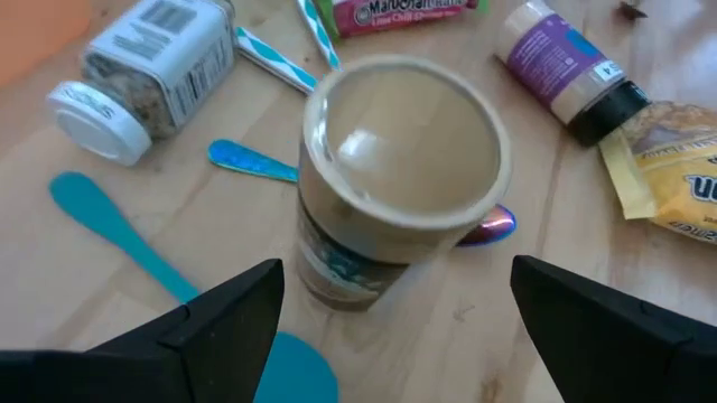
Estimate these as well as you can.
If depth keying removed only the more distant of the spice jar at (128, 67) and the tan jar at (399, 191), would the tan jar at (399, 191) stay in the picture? yes
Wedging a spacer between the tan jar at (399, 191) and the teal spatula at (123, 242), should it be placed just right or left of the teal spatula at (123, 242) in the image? right
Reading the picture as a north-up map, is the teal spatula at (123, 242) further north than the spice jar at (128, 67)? no
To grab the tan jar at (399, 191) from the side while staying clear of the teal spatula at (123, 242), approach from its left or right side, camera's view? right
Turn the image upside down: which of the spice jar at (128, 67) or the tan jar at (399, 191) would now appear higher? the tan jar
